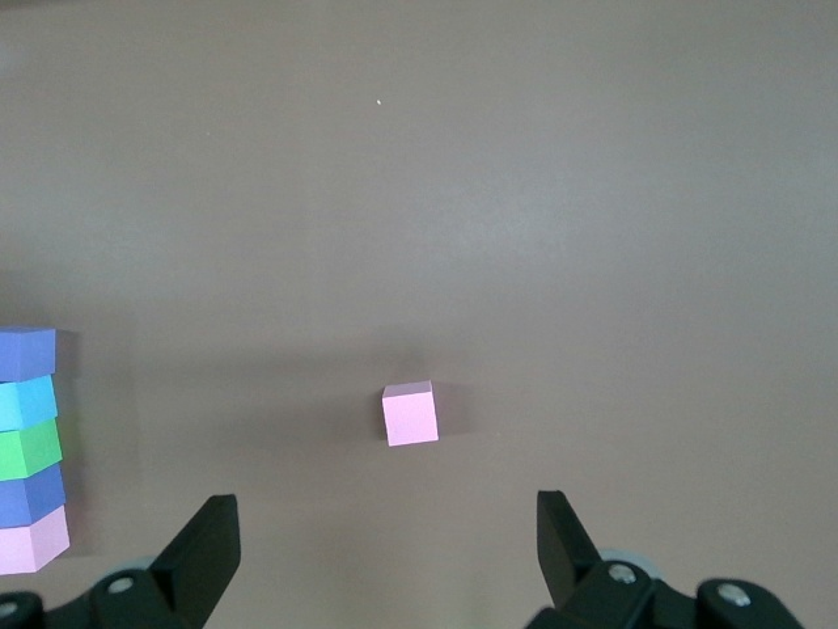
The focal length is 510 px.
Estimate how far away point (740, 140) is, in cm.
62.4
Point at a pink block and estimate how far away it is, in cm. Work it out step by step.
Pixel: (409, 402)
Opposite edges: (406, 384), (413, 442)
Size in the image = sqrt((413 - 406)**2 + (442 - 384)**2) = 58 px
Physical size ~ 7.0 cm
Depth = focal length * physical size / size in the image = 510 * 7.0 / 58 = 61.6 cm
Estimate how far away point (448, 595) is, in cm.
68.5
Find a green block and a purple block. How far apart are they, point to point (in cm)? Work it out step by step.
Green block: at (30, 448), depth ~ 62.8 cm
Purple block: at (28, 347), depth ~ 62.2 cm
Difference across the image ~ 12.7 cm
Depth difference = 62.8 - 62.2 = 0.6 cm
Distance = sqrt(difference across the image**2 + depth difference**2) = sqrt(12.7**2 + 0.6**2) = 12.7 cm
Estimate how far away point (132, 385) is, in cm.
66.8
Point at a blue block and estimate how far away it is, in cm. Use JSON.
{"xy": [28, 498], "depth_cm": 62.7}
